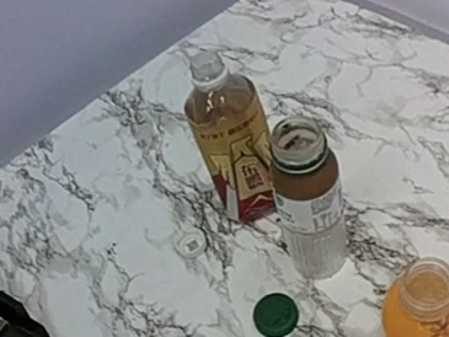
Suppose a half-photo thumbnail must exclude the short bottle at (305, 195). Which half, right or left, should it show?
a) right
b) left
b
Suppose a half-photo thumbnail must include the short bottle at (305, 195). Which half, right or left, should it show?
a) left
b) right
b
